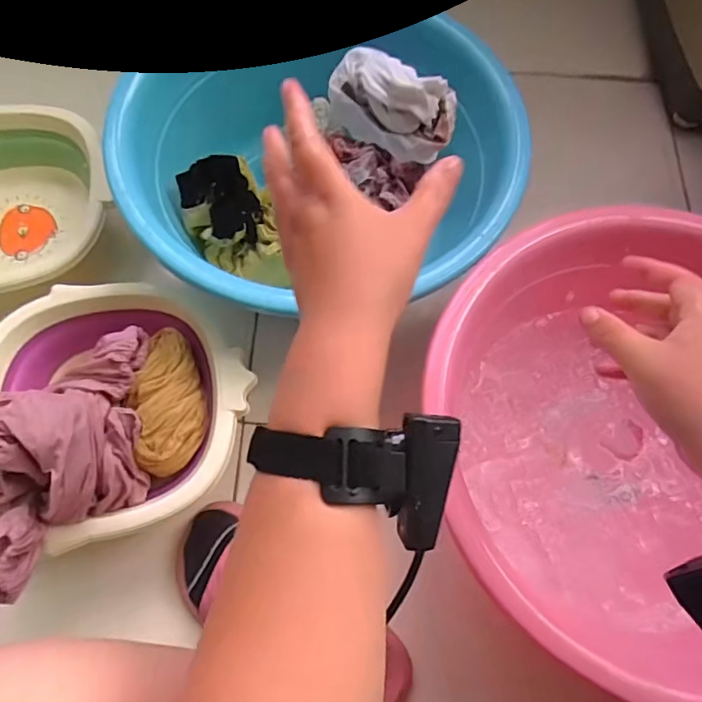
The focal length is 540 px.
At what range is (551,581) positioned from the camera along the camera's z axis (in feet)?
1.67

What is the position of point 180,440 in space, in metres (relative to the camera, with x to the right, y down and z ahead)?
(-0.169, 0.089, 0.533)

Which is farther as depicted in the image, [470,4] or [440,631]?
[470,4]

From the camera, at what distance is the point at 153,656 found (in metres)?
0.29

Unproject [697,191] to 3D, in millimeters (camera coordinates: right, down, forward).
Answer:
(486, -224, 750)

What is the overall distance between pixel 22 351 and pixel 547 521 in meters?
0.58

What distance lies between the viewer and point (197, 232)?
646 millimetres

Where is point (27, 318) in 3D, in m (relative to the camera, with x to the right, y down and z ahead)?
(-0.343, -0.034, 0.568)

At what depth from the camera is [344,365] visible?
0.27 metres

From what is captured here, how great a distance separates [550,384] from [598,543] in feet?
0.55

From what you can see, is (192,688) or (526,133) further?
(526,133)

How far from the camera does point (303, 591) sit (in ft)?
0.75

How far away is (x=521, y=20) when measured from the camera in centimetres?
88.3

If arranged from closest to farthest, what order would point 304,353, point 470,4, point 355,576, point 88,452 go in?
point 355,576
point 304,353
point 88,452
point 470,4

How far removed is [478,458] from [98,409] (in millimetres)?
380

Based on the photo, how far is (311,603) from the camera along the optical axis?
229mm

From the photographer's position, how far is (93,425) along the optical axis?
48.9 cm

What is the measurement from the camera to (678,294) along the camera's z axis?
1.138ft

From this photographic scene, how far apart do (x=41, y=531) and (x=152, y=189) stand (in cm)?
36.3

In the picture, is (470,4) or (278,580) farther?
(470,4)

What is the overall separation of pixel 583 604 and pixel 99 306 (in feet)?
1.91

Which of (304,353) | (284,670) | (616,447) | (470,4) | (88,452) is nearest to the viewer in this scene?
(284,670)

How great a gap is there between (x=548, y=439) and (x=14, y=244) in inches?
27.66
